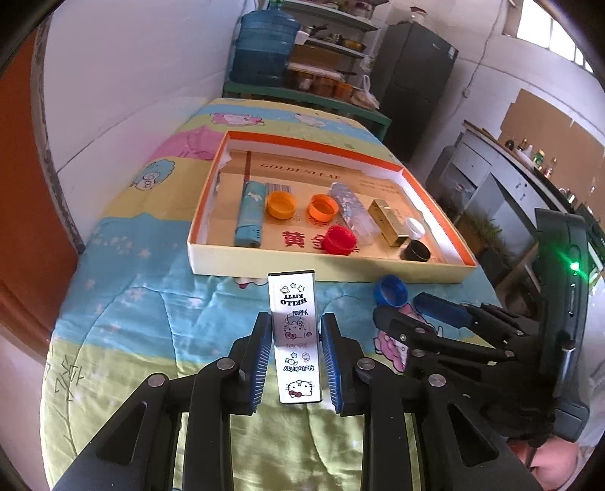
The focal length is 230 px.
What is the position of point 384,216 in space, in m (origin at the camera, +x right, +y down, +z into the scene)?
(0.098, -0.049, 0.250)

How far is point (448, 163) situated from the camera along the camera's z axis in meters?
1.248

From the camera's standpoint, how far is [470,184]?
1.156 meters

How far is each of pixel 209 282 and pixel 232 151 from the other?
22.4 centimetres

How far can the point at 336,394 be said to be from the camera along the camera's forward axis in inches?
2.83

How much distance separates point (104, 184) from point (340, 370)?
0.258 m

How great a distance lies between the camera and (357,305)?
0.184 m

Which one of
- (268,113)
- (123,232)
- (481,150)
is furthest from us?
(481,150)

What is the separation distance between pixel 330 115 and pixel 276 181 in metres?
0.560

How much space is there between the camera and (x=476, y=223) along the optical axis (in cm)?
109.5

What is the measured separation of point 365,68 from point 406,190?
1.904 m

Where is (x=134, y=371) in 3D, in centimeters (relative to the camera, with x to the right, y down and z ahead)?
(-10.1, 6.9, 10.5)

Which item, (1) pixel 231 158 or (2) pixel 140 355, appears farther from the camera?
(1) pixel 231 158

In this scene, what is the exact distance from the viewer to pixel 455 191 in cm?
128.6

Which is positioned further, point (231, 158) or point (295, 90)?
point (295, 90)

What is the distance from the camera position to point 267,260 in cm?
16.0

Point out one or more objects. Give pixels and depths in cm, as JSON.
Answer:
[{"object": "white Hello Kitty box", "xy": [295, 332], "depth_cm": 11.9}]

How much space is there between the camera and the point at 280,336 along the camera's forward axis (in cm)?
11.8
